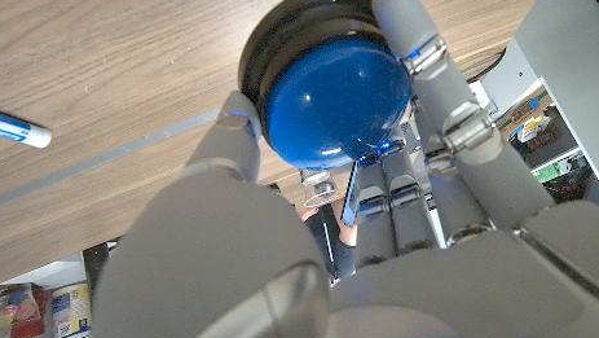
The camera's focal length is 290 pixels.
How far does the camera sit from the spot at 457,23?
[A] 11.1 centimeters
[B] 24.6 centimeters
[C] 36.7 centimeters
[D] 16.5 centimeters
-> [C] 36.7 centimeters
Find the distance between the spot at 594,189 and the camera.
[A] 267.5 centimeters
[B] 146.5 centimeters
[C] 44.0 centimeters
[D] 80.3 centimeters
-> [B] 146.5 centimeters
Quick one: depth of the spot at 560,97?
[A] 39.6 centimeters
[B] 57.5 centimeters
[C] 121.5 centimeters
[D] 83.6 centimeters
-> [C] 121.5 centimeters
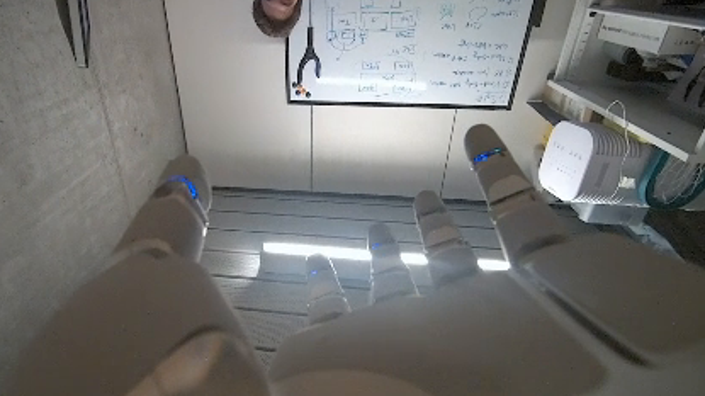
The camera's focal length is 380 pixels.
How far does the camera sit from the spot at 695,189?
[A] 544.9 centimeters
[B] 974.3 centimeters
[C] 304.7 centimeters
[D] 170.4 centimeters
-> [D] 170.4 centimeters
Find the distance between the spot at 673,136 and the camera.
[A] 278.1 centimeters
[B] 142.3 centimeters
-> [B] 142.3 centimeters
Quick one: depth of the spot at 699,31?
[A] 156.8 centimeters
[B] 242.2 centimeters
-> [A] 156.8 centimeters
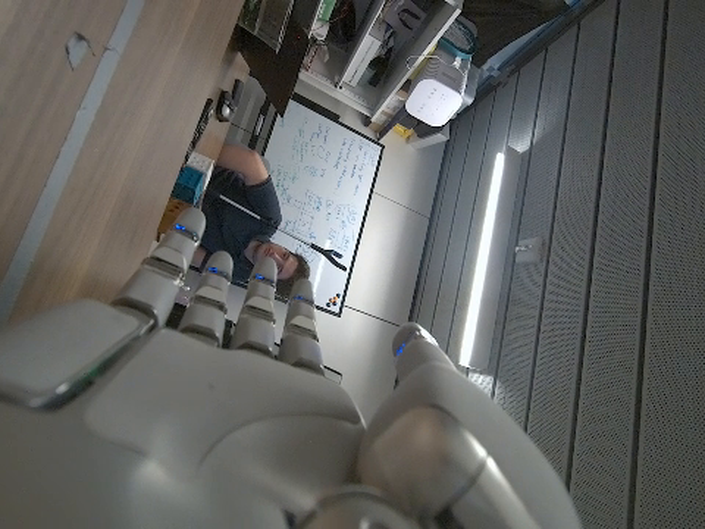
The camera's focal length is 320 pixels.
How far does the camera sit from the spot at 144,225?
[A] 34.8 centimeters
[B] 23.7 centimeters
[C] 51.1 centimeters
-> [A] 34.8 centimeters
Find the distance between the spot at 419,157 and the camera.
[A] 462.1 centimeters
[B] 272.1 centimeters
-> [B] 272.1 centimeters
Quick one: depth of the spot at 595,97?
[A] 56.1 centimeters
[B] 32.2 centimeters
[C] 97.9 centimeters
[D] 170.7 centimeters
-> [D] 170.7 centimeters
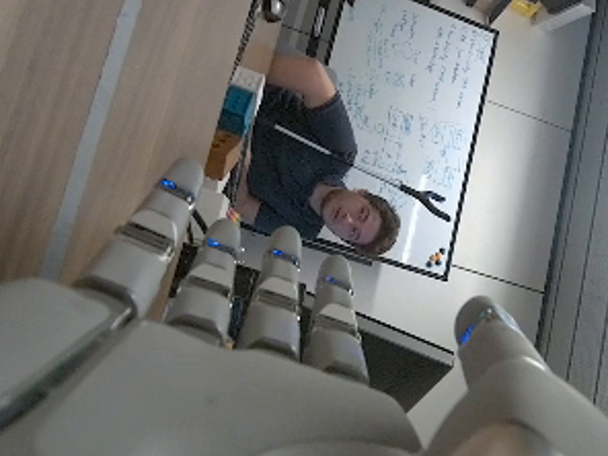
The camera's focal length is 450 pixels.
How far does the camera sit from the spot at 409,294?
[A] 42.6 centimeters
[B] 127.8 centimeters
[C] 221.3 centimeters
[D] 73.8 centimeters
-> [C] 221.3 centimeters
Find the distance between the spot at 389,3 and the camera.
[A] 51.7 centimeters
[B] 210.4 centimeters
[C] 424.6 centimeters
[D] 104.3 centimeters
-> [B] 210.4 centimeters
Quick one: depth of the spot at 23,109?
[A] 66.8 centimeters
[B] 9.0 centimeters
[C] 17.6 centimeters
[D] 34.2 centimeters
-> [C] 17.6 centimeters
